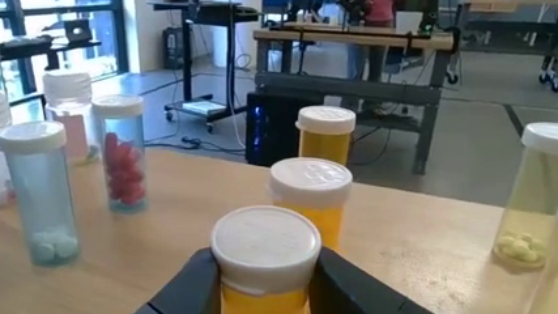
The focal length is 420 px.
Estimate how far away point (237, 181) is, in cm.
27.7
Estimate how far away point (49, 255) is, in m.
0.190
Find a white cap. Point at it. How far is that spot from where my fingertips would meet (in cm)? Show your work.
Where the fingertips would meet: at (269, 265), depth ≈ 10.9 cm
White cap: at (264, 237), depth ≈ 10.1 cm
Forward = object depth - fingertip depth = 10.1 - 10.9 = -0.8 cm
Right of the fingertips ≈ -0.2 cm
Down from the fingertips ≈ -0.8 cm
Straight-line distance = √(forward² + right² + down²) = √((-0.8)² + (-0.2)² + (-0.8)²) = 1.1 cm
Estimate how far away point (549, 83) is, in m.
4.686
